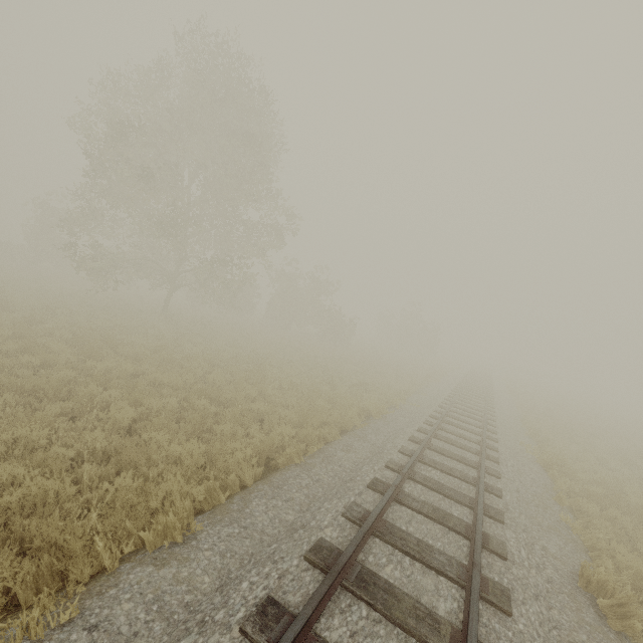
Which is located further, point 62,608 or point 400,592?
point 400,592

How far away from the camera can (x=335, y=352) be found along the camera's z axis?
2709cm

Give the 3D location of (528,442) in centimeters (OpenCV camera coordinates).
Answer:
(880, 513, 1363)

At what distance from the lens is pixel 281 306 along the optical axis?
3262 cm

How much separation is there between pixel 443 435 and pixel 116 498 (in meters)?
9.64

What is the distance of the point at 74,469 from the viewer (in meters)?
5.50

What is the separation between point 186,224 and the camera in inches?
729

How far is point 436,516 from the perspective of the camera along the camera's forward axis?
5887 mm

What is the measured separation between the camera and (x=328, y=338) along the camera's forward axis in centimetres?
3069

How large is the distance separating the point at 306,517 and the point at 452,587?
87.4 inches

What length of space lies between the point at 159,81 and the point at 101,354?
17212mm

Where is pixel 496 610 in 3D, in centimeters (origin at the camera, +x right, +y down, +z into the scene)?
(229, 378, 421)

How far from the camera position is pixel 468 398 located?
19094 mm

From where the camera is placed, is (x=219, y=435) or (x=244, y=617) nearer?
(x=244, y=617)

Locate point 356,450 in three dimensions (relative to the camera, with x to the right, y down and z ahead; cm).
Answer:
(90, 334, 833)

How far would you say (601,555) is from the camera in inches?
260

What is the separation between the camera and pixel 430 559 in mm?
4754

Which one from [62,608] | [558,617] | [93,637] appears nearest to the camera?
[93,637]

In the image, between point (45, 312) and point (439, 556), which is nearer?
point (439, 556)

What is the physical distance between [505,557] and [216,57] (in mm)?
23573

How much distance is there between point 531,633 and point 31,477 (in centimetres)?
719

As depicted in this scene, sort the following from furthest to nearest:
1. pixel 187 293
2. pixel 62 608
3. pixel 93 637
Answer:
pixel 187 293 → pixel 62 608 → pixel 93 637
